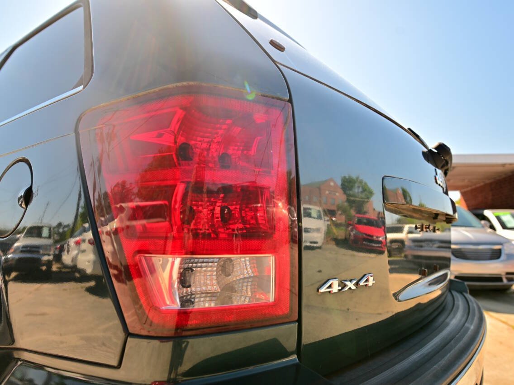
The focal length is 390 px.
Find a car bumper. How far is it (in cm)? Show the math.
Location: (431, 349)
Opposite edges: (333, 381), (486, 326)
Span in the image = √((486 − 333)² + (381 − 326)²) = 163 px
Real span ≈ 60.0 cm
Depth = focal length × real span / span in the image = 390 × 60.0 / 163 = 143.6 cm
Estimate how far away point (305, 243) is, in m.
1.077
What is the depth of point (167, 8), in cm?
108.4
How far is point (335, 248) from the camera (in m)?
1.148
